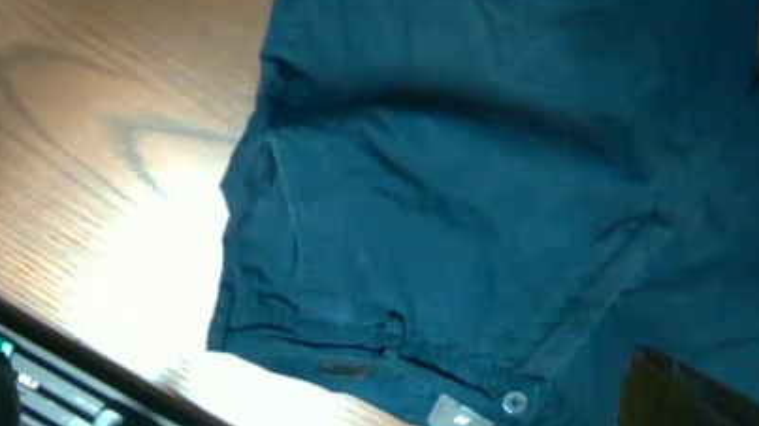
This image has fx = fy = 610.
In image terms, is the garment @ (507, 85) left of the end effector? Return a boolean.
False

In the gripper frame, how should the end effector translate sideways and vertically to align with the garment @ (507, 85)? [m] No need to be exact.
Right by 0.12 m, down by 0.04 m.

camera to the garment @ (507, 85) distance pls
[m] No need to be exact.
~0.39 m.

